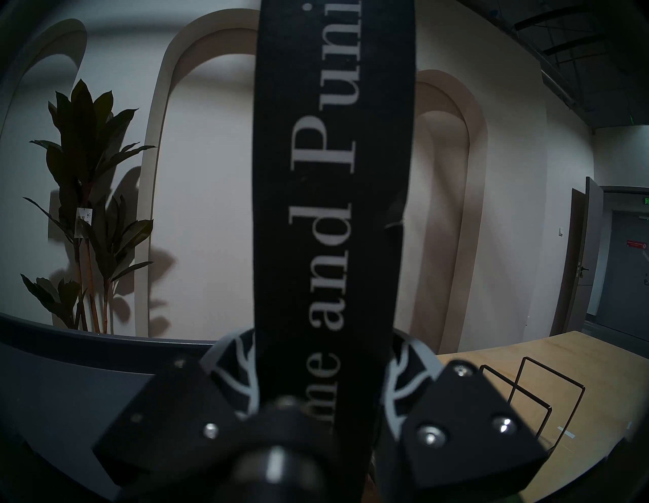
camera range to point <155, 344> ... 11.6 inches
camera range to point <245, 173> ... 54.1 inches
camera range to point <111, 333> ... 43.5 inches
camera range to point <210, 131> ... 51.1 inches
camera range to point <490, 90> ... 62.5 inches
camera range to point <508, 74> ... 64.5 inches
